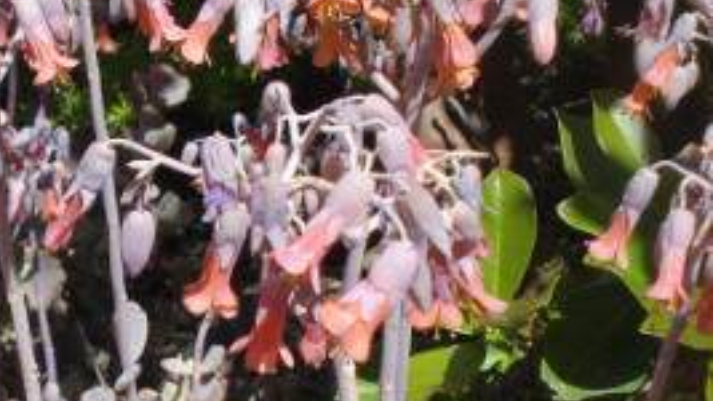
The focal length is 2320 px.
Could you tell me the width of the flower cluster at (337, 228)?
8.4 centimetres
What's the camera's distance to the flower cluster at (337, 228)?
53.4 centimetres
